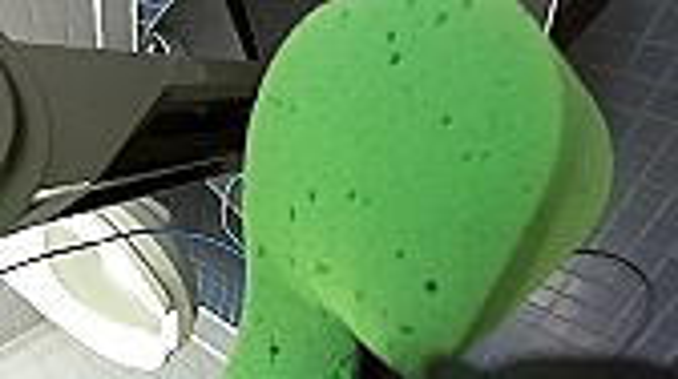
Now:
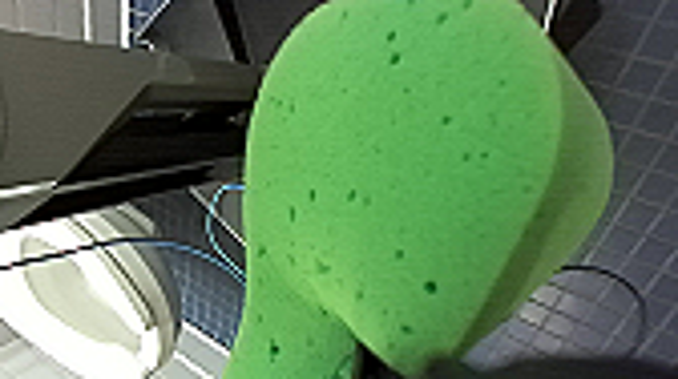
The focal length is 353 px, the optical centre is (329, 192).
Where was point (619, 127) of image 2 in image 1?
[627, 110]
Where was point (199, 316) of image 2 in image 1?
[214, 300]
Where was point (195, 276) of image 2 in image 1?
[209, 261]
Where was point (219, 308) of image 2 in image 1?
[233, 292]
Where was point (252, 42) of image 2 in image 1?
[260, 35]
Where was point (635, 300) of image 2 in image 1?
[643, 283]
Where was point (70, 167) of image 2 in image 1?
[103, 167]
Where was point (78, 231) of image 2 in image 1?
[102, 223]
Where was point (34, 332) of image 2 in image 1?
[61, 316]
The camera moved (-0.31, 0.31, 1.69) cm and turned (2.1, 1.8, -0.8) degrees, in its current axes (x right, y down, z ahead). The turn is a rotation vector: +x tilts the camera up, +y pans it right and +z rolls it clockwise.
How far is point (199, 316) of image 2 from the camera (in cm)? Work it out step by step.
In image 1: (214, 300)
Lens distortion: small
Corrected for the turn = (214, 300) rotated by (-2.1, -1.8, 0.8) degrees = (198, 314)
Shift in y = 314 - 316 = -2 px, too small to triangulate
Estimated depth ≈ 118.6 cm
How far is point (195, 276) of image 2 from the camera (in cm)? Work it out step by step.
In image 1: (209, 261)
Lens distortion: small
Corrected for the turn = (209, 261) rotated by (-2.1, -1.8, 0.8) degrees = (194, 274)
Shift in y = 274 - 276 = -2 px, too small to triangulate
Estimated depth ≈ 113.6 cm
